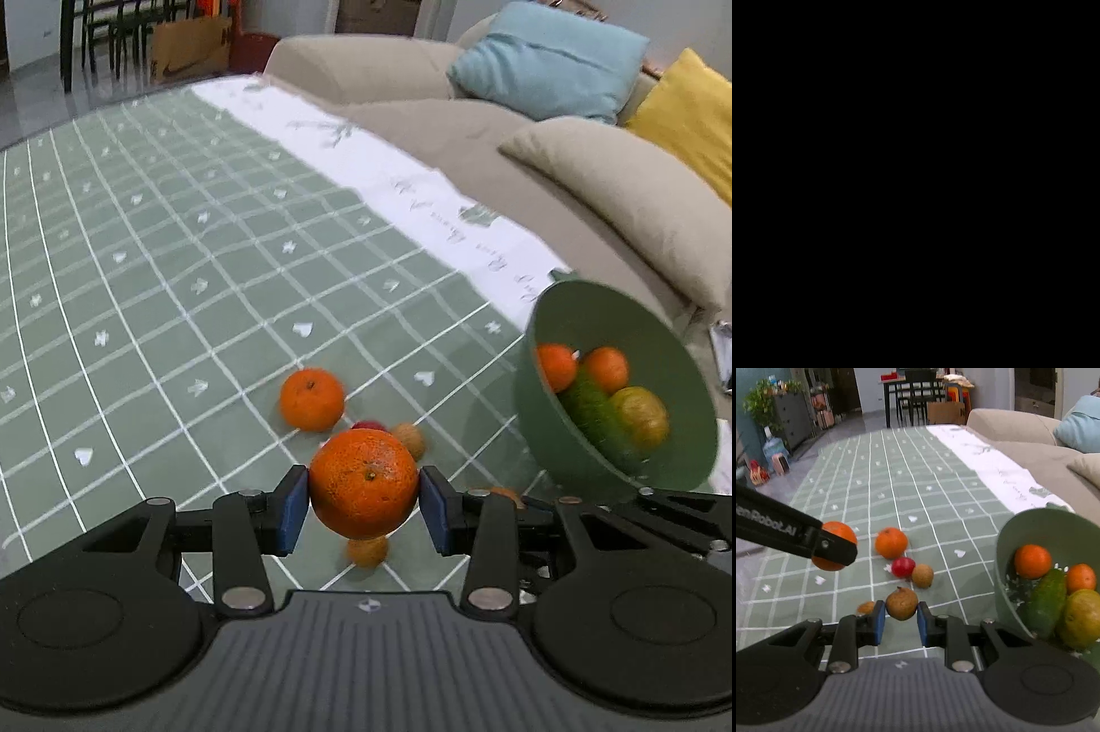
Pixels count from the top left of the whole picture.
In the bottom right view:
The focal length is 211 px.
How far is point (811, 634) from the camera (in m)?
0.07
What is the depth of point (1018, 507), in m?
0.33
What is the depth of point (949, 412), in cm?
195.9
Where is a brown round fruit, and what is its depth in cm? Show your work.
Position in the image: (902, 604)
Edge pixels: (890, 615), (914, 592)
Size in the image = sqrt((914 - 890)**2 + (615 - 592)**2) = 33 px
Physical size ~ 2.2 cm
Distance = focal length * physical size / size in the image = 211 * 2.2 / 33 = 14.1 cm
